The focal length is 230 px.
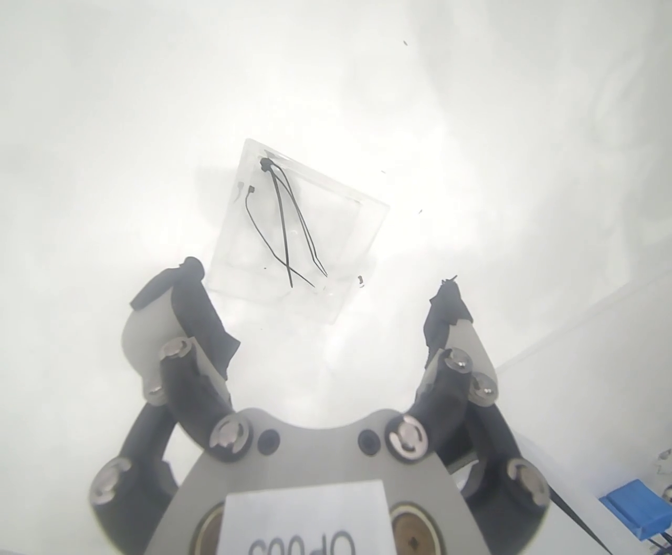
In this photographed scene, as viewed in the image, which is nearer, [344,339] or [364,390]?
[344,339]

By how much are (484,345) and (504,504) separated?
0.831 feet

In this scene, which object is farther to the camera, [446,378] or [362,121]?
[362,121]

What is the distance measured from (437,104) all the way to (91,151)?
23.9cm

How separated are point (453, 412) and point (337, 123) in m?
0.18

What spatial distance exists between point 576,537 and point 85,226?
500mm

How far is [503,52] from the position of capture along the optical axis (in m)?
0.17

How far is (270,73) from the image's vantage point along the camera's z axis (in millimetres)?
151

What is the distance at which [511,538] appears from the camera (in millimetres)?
55

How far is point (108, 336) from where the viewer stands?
0.626ft

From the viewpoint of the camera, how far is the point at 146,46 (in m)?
0.14

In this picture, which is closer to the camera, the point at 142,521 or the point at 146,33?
the point at 142,521

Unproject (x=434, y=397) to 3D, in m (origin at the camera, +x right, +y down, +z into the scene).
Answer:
(0.035, 0.038, 0.073)

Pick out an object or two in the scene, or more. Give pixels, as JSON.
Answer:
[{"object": "zip ties", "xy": [266, 165]}, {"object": "clear square tray", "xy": [323, 298]}]

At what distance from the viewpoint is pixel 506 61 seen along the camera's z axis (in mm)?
171

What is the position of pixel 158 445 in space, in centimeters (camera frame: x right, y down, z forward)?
(-5.2, 5.4, 7.4)

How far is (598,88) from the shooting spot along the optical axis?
189 mm

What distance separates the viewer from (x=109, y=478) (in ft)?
0.20
